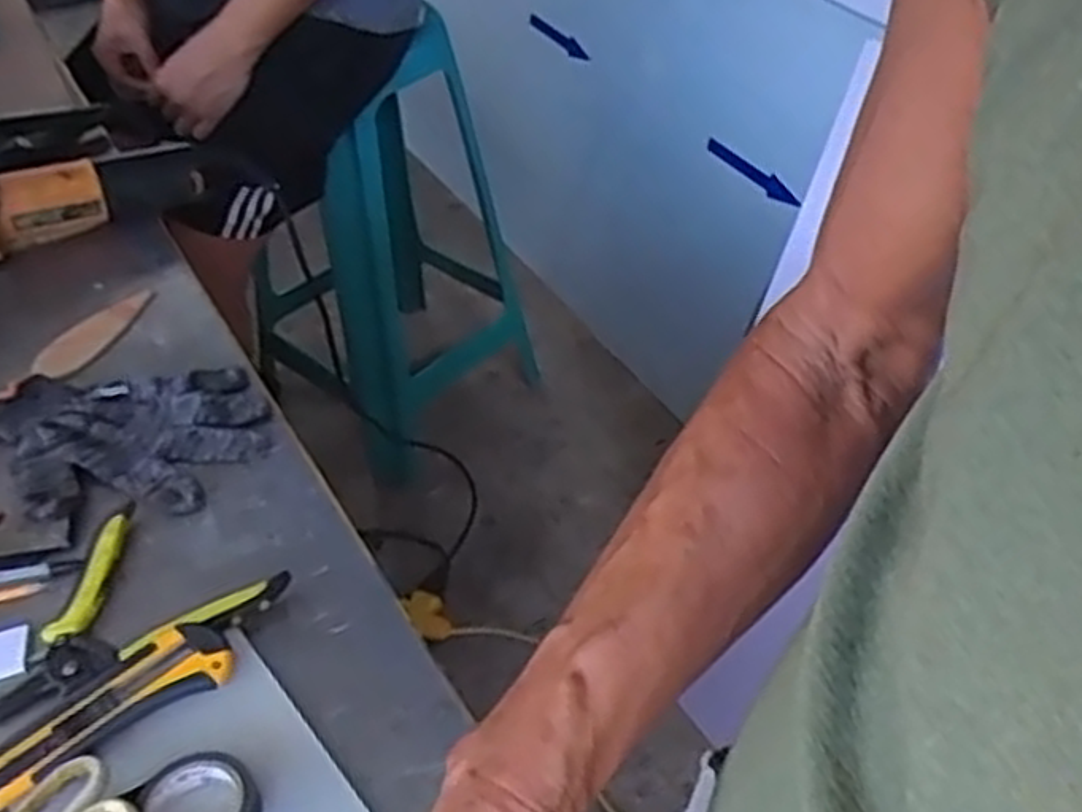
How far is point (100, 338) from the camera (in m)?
0.847
